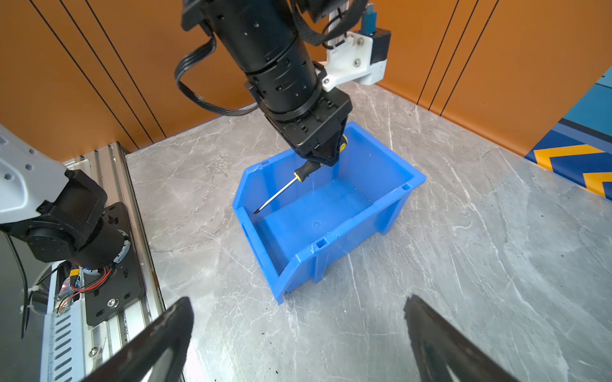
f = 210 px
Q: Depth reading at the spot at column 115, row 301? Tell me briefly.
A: Approximately 299 millimetres.
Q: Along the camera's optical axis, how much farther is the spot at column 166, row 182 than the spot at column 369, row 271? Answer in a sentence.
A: That's about 126 millimetres.
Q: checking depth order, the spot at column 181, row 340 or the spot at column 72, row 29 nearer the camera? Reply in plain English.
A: The spot at column 181, row 340, by the look of it.
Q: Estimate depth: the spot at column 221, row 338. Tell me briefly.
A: Around 279 millimetres.
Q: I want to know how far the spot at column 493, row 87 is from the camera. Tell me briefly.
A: About 484 millimetres from the camera.
